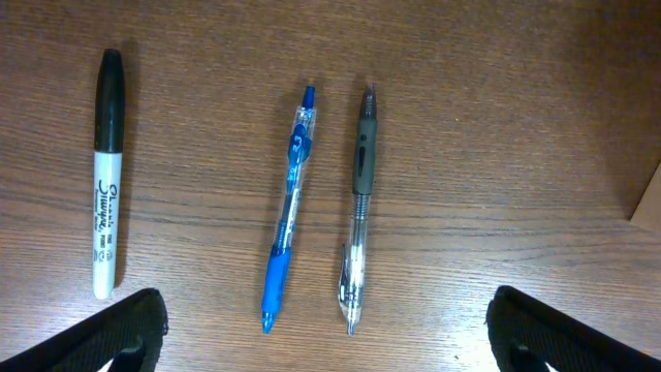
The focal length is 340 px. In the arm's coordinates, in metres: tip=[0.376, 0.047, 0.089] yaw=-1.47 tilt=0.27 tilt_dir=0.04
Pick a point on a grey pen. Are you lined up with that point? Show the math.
Grey pen: at (352, 273)
Where the gripper would land: (326, 213)
Error right in the image ≈ 0.015 m
Error up in the image ≈ -0.034 m
Image right, in the arm's axes = (cos(yaw), sin(yaw)) = (cos(-1.47), sin(-1.47)) = (0.101, -0.995)
Image up, in the arm's axes = (-sin(yaw), cos(yaw)) = (0.995, 0.101)
Move = error right × image right + error up × image up = 0.015 × (0.101, -0.995) + (-0.034) × (0.995, 0.101) = (-0.032, -0.018) m
Goal = tip + move = (0.376, 0.047) + (-0.032, -0.018) = (0.344, 0.029) m
Distance to move = √((-0.032)² + (-0.018)²) = 0.037 m
Lined up (within 0.02 m)? 0.037 ≥ 0.02, so no
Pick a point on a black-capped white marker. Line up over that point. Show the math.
Black-capped white marker: at (108, 120)
Where the gripper would land: (326, 213)
Error right in the image ≈ -0.109 m
Error up in the image ≈ 0.051 m
Image right, in the arm's axes = (cos(yaw), sin(yaw)) = (cos(-1.47), sin(-1.47)) = (0.101, -0.995)
Image up, in the arm's axes = (-sin(yaw), cos(yaw)) = (0.995, 0.101)
Move = error right × image right + error up × image up = -0.109 × (0.101, -0.995) + 0.051 × (0.995, 0.101) = (0.040, 0.114) m
Goal = tip + move = (0.376, 0.047) + (0.040, 0.114) = (0.416, 0.161) m
Distance to move = √(0.040² + 0.114²) = 0.121 m
Lined up before moving (within 0.02 m)? 0.121 ≥ 0.02, so no
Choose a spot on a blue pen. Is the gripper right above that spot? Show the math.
Blue pen: at (306, 112)
Where the gripper would land: (326, 213)
Error right in the image ≈ -0.010 m
Error up in the image ≈ 0.056 m
Image right, in the arm's axes = (cos(yaw), sin(yaw)) = (cos(-1.47), sin(-1.47)) = (0.101, -0.995)
Image up, in the arm's axes = (-sin(yaw), cos(yaw)) = (0.995, 0.101)
Move = error right × image right + error up × image up = -0.010 × (0.101, -0.995) + 0.056 × (0.995, 0.101) = (0.055, 0.016) m
Goal = tip + move = (0.376, 0.047) + (0.055, 0.016) = (0.431, 0.063) m
Distance to move = √(0.055² + 0.016²) = 0.057 m
Lined up (within 0.02 m)? 0.057 ≥ 0.02, so no
